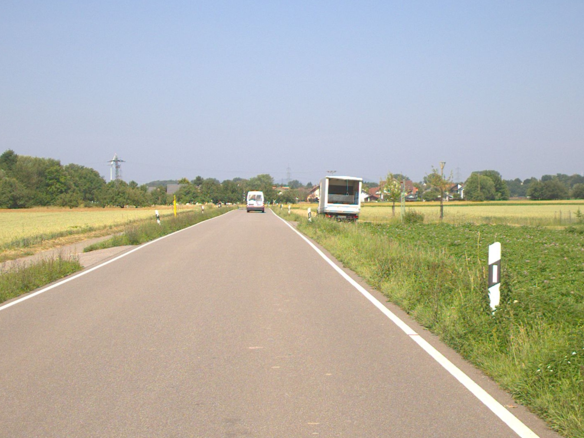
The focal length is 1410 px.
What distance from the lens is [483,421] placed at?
9.76m

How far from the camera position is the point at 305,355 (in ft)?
44.8

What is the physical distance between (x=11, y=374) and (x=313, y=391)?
3.04 metres

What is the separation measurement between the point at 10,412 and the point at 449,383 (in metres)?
3.66

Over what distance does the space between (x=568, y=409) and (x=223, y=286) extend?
47.9 ft

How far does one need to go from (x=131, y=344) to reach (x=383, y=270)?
12859 millimetres

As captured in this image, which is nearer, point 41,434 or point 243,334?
point 41,434

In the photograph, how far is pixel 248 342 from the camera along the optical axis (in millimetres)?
14774

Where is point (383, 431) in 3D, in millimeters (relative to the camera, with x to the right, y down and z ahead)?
(600, 1378, 9200)

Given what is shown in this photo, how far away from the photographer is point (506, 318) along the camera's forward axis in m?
13.2

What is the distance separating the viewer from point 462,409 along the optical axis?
1011cm

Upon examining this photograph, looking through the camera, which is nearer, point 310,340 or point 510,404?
point 510,404

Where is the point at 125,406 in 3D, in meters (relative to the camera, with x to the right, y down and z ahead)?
(-1.22, 1.36, 10.30)

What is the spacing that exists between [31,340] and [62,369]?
2.94 meters

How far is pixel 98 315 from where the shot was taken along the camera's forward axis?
61.4 ft

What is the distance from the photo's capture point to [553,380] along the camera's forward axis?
10182mm

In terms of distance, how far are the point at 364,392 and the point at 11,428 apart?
2937 millimetres

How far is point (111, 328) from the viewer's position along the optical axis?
650 inches

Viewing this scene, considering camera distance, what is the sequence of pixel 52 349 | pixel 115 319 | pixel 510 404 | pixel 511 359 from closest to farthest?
pixel 510 404, pixel 511 359, pixel 52 349, pixel 115 319

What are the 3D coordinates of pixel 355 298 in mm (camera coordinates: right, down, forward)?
(955, 1180, 21141)

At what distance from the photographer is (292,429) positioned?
30.4 feet

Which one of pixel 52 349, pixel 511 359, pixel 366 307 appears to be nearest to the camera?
pixel 511 359

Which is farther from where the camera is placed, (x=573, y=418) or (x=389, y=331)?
(x=389, y=331)
